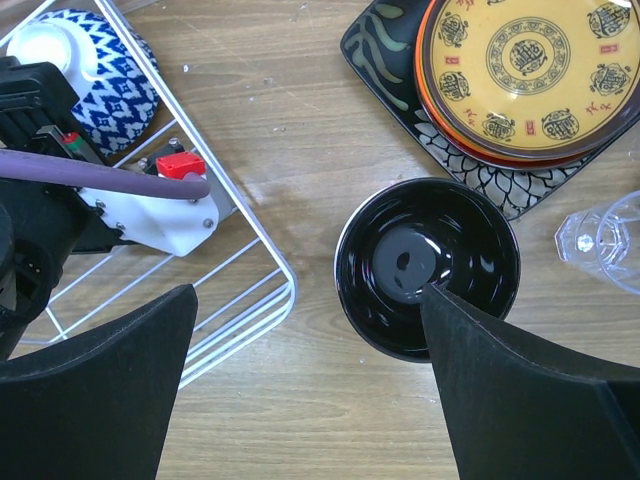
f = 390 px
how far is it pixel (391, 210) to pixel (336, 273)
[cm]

5.6cm

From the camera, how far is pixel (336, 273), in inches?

9.4in

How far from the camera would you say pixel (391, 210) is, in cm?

25.5cm

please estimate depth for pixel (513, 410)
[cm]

7.7cm

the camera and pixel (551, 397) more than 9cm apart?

No

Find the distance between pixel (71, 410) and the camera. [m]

0.077m

